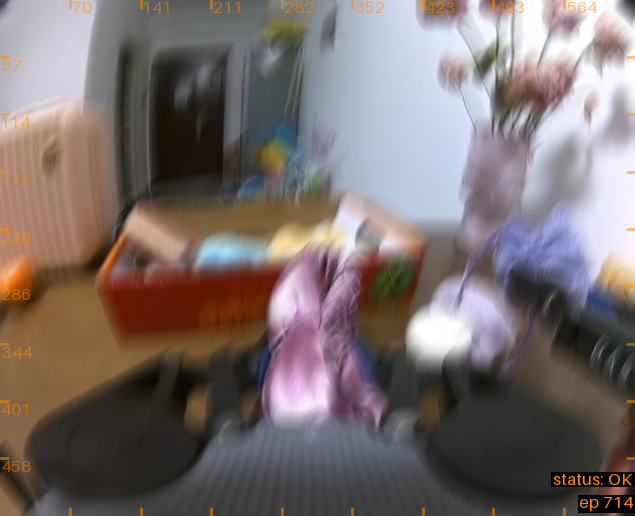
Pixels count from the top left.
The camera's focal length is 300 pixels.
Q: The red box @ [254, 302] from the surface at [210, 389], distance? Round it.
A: 19 cm.
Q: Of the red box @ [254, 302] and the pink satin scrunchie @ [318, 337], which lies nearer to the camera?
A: The pink satin scrunchie.
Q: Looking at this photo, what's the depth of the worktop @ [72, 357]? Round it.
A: 20 cm.
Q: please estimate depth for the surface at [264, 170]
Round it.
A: 274 cm.
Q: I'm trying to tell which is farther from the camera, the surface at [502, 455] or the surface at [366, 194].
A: The surface at [366, 194].
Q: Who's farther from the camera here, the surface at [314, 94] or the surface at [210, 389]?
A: The surface at [314, 94].
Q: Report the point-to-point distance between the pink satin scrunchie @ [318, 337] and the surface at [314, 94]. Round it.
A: 260 cm.
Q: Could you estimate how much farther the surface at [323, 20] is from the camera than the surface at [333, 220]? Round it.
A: 131 cm.
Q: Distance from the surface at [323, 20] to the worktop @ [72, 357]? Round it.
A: 267 cm.
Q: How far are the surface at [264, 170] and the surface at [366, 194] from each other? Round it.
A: 152 cm.
